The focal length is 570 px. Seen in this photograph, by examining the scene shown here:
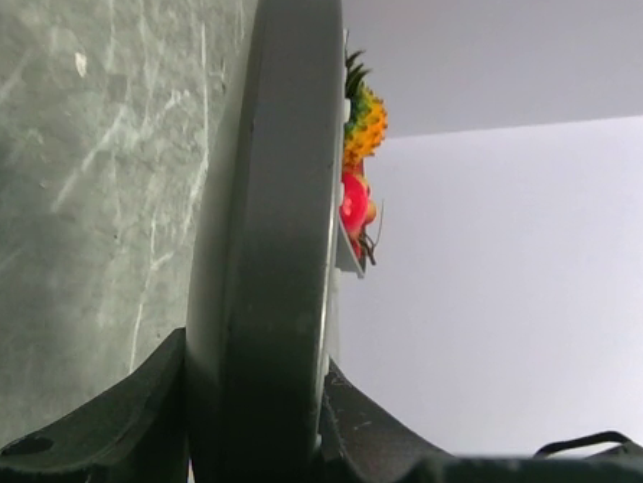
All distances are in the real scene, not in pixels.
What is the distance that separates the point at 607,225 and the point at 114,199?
0.921 meters

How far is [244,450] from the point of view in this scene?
0.077m

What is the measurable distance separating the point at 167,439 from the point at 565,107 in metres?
1.015

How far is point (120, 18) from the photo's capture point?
0.886 ft

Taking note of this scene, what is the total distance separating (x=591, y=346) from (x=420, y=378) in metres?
0.279

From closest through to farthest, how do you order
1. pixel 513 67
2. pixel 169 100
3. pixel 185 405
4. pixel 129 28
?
1. pixel 185 405
2. pixel 129 28
3. pixel 169 100
4. pixel 513 67

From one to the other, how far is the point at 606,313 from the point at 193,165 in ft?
2.701

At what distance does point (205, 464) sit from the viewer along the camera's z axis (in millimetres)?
84

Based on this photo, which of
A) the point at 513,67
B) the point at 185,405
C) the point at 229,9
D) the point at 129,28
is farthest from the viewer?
the point at 513,67

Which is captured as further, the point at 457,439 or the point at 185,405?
the point at 457,439

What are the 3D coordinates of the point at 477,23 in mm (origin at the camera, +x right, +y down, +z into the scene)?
(196, -274, 748)

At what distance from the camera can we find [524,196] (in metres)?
1.010

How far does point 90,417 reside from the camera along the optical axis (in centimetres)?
8.4

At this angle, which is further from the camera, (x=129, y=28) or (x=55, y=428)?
(x=129, y=28)

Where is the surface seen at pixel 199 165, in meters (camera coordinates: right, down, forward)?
(-0.079, -0.049, 0.362)

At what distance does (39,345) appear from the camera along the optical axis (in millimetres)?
191

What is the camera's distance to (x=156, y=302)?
287 mm

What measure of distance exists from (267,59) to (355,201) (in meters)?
0.601

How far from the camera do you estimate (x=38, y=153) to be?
20.0 centimetres

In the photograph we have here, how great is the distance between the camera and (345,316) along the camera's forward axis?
1012 mm

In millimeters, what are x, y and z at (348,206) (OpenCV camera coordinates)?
(30, -40, 679)

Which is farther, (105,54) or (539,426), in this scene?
(539,426)

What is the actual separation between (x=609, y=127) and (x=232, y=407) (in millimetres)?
1082
